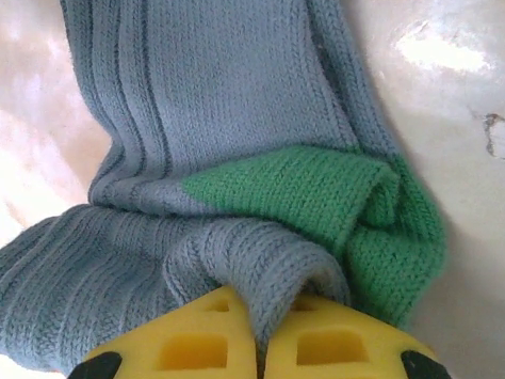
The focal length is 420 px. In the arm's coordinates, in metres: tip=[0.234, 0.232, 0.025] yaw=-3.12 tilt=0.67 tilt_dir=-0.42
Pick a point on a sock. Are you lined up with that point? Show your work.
Sock: pixel (220, 36)
Spot straight below the gripper: (294, 276)
Gap right in the picture ≈ -0.015 m
Gap up in the picture ≈ 0.059 m
Picture right, in the arm's axes = (cos(yaw), sin(yaw)) = (cos(-3.12), sin(-3.12)) = (-1.000, -0.022)
Picture up, in the arm's axes = (-sin(yaw), cos(yaw)) = (0.022, -1.000)
Move = gap right · picture right + gap up · picture up = -0.015 · (-1.000, -0.022) + 0.059 · (0.022, -1.000) = (0.016, -0.059) m
Target = tip + move = (0.234, 0.232) + (0.016, -0.059) = (0.250, 0.173) m
Distance to move = √(0.016² + (-0.059)²) = 0.061 m
Lined up (within 0.02 m)? 0.061 ≥ 0.02, so no
